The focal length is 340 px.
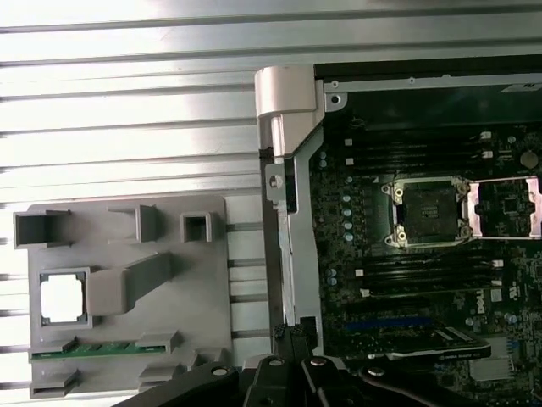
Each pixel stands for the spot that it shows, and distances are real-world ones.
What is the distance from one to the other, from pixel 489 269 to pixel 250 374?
344 millimetres

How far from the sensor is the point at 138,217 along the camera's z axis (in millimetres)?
331

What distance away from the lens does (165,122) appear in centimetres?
38.0

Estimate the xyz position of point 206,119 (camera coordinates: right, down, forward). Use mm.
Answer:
(-71, -98, 381)

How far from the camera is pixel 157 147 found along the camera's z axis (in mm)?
379

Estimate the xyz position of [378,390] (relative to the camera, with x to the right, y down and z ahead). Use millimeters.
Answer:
(33, 54, 99)

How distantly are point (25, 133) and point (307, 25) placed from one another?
345 millimetres

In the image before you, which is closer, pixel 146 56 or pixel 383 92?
pixel 383 92

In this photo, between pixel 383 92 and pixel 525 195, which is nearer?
pixel 383 92

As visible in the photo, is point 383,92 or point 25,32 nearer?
point 383,92

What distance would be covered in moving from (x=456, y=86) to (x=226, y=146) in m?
0.24

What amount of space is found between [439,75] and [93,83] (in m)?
0.36

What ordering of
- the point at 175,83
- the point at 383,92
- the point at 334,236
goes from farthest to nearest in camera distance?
the point at 175,83
the point at 334,236
the point at 383,92

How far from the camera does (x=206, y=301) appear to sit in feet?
1.21

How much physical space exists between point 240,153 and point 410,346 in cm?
25.7

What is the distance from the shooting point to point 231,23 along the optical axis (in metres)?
0.39

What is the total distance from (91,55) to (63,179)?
14.5 centimetres

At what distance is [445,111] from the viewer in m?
0.31

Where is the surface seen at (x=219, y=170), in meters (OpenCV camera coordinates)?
(-0.056, -0.041, 0.379)

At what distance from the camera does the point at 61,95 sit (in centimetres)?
37.9

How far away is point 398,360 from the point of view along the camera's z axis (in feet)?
0.96

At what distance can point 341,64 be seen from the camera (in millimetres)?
212

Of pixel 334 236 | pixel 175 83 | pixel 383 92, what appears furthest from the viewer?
pixel 175 83
